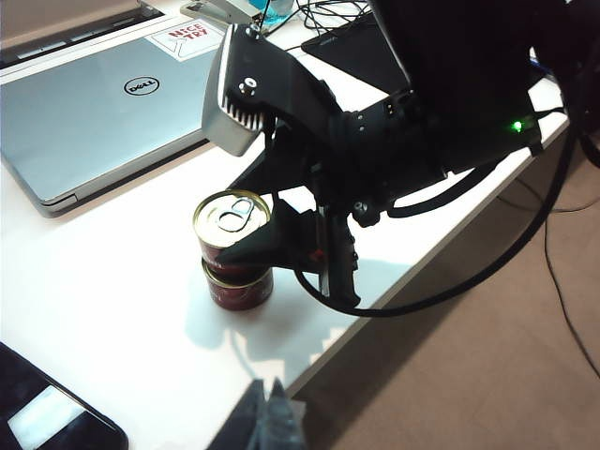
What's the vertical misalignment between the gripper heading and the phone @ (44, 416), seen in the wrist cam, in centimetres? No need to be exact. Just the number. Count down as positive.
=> +16
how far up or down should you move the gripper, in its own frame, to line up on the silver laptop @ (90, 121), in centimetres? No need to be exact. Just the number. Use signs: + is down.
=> +4
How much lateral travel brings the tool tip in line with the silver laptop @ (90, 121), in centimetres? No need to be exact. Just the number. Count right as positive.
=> -22
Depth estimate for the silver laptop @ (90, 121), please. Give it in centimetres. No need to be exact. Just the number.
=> 45
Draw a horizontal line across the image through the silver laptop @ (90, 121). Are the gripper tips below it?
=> yes
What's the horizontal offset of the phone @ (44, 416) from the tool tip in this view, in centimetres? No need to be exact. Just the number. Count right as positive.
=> -16
